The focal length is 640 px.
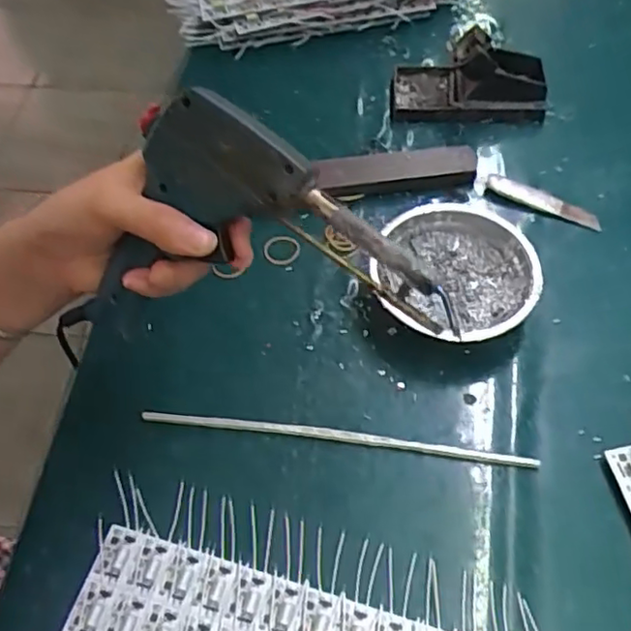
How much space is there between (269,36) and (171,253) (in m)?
0.44

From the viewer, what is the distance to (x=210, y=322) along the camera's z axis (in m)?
0.52

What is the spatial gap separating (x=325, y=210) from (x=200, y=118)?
3.02 inches

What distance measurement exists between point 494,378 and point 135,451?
0.874 ft

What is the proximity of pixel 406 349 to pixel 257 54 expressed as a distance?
0.39m

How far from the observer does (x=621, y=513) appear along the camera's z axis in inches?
16.85

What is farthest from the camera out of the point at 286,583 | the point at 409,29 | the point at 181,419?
the point at 409,29

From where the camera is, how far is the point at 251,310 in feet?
1.70

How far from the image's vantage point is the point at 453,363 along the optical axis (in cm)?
49.5

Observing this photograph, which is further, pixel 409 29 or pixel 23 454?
pixel 23 454

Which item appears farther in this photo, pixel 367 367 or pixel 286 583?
pixel 367 367

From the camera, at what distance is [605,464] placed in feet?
1.46

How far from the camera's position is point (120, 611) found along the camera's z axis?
39.9 centimetres

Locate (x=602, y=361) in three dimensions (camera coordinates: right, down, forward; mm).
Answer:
(219, 35, 491)

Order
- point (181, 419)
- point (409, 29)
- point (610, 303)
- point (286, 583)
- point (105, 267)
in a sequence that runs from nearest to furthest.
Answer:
point (105, 267) → point (286, 583) → point (181, 419) → point (610, 303) → point (409, 29)

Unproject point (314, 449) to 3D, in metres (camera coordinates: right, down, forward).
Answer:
(-0.001, 0.094, 0.453)

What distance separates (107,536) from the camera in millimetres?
422

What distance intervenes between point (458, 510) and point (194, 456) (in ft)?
0.60

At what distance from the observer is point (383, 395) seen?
478 millimetres

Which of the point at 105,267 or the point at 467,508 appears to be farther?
the point at 467,508

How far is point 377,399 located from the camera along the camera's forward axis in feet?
1.56

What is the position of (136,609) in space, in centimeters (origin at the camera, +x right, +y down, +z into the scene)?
(-11.1, 18.3, 40.0)

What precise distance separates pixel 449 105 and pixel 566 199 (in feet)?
0.49
